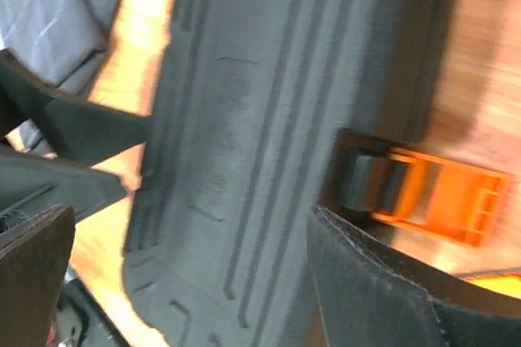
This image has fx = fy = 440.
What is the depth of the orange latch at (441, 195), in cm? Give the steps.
Physical size: about 3.5 cm
Edge pixels: (431, 235), (451, 161)
Size in the image = sqrt((451 - 431)^2 + (235 - 161)^2) = 77 px
Depth = focal length * physical size / size in the image = 440 * 3.5 / 77 = 20.0 cm
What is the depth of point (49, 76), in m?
0.433
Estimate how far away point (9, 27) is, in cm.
55.1
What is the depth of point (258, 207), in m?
0.202
